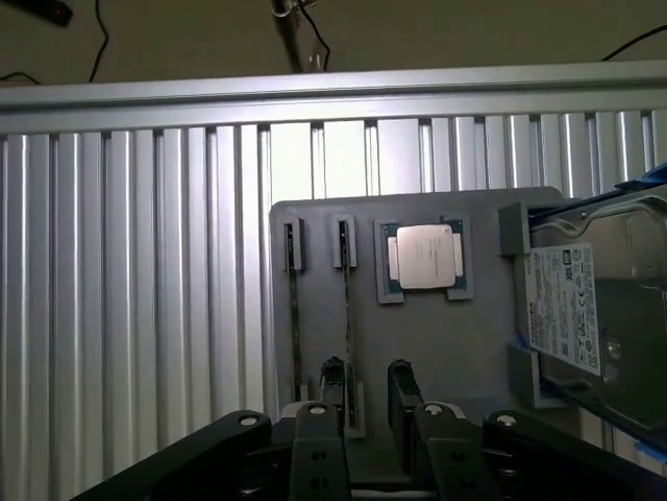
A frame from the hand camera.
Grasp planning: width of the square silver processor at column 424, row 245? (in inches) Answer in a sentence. A gripper closing on the square silver processor at column 424, row 245 needs an opening of about 1.5 inches.
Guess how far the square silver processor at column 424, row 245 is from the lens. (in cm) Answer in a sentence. The estimated depth of the square silver processor at column 424, row 245 from the camera is 27.3 centimeters.
